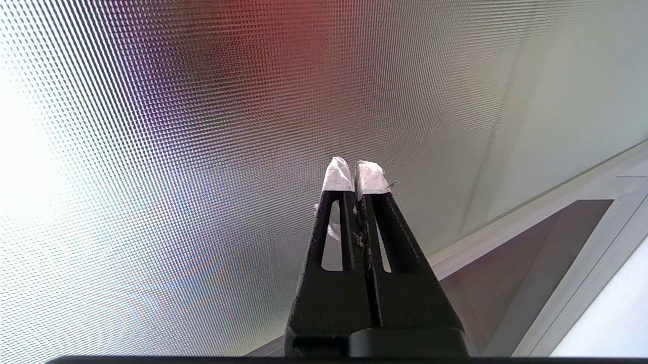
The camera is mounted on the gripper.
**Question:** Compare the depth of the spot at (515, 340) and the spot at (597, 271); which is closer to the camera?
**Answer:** spot at (597, 271)

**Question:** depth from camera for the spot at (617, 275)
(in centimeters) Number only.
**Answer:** 47.8

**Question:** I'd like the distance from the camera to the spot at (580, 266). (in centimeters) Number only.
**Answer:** 47.7

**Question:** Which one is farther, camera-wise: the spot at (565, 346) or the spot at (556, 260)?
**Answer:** spot at (565, 346)

